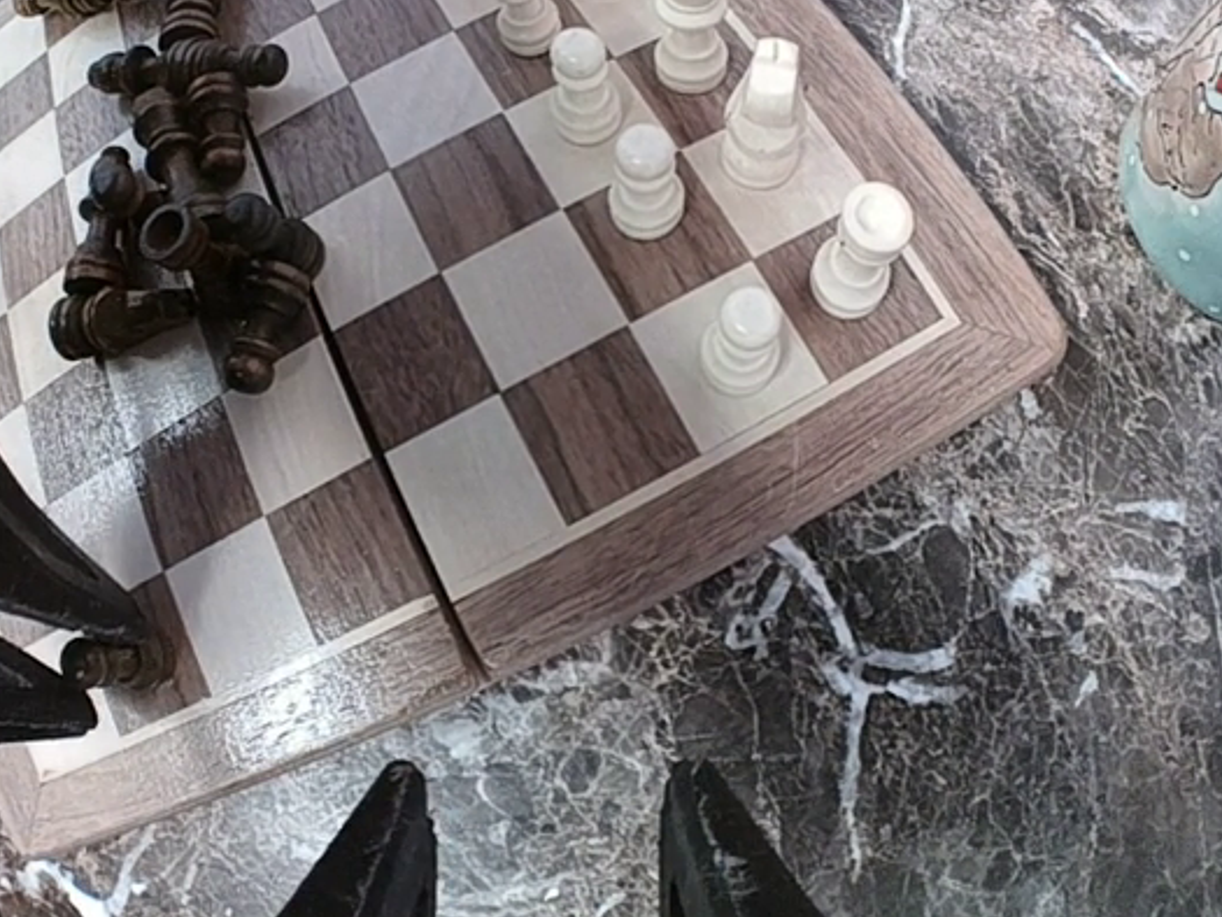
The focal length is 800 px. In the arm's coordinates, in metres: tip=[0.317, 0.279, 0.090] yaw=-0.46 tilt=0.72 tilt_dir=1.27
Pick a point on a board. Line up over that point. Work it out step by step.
Board: at (489, 461)
Where the gripper would land: (594, 715)
Gap right in the picture ≈ -0.019 m
Gap up in the picture ≈ 0.054 m
Picture right, in the arm's axes = (cos(yaw), sin(yaw)) = (cos(-0.46), sin(-0.46)) = (0.896, -0.444)
Picture up, in the arm's axes = (-sin(yaw), cos(yaw)) = (0.444, 0.896)
Move = gap right · picture right + gap up · picture up = -0.019 · (0.896, -0.444) + 0.054 · (0.444, 0.896) = (0.007, 0.057) m
New position = tip + move = (0.317, 0.279) + (0.007, 0.057) = (0.324, 0.336) m
Length of the move = √(0.007² + 0.057²) = 0.057 m
Lined up to begin with (within 0.02 m)? 0.057 ≥ 0.02, so no
